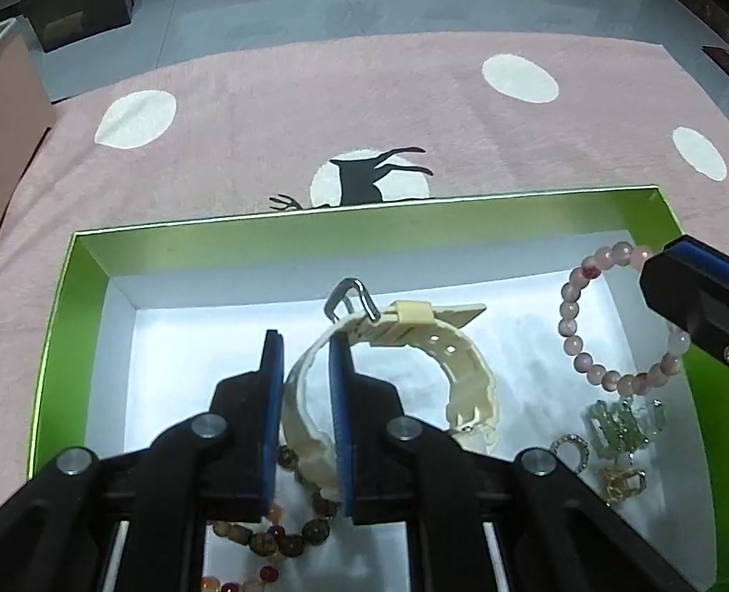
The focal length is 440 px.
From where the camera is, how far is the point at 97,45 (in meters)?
1.07

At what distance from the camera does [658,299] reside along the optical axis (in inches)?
4.25

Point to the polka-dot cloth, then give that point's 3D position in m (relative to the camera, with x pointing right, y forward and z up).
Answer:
[375,100], at (0.011, 0.299, 0.142)

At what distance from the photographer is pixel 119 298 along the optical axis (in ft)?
0.62

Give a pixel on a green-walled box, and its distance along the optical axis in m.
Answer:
(189, 232), 0.158 m

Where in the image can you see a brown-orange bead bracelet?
[282, 543]

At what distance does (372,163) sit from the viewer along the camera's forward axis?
27.1cm

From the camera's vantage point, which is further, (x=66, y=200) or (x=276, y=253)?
(x=66, y=200)

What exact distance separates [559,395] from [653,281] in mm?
112

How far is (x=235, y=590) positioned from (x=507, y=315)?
0.608 feet

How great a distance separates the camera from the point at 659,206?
17.9 centimetres

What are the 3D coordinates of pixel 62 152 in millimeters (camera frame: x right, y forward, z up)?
(-230, 264, 105)

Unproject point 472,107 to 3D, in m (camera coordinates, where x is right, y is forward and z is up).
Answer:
(0.086, 0.303, 0.138)

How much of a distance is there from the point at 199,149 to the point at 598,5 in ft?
6.45

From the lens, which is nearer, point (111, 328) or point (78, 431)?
point (78, 431)

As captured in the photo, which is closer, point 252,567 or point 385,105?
point 252,567

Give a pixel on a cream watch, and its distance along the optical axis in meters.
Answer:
[446,350], 0.144 meters

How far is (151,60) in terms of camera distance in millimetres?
1030

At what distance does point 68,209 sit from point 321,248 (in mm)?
192

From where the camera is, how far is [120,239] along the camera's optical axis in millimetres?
155

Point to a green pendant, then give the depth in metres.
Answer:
(623, 421), 0.189 metres

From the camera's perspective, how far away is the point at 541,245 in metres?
0.20
